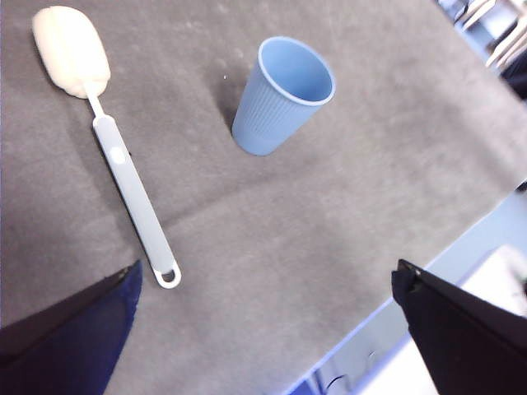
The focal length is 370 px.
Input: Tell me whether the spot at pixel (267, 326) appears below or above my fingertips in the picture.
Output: In the picture, the spot at pixel (267, 326) is below the fingertips.
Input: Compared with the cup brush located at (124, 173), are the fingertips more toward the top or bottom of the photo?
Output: The fingertips are closer to the bottom edge than the cup brush located at (124, 173).
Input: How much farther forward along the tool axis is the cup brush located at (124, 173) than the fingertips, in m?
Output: Approx. 0.197 metres.
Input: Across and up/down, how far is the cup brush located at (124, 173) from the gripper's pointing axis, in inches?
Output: The gripper should go 4.9 inches left and 0.9 inches down.
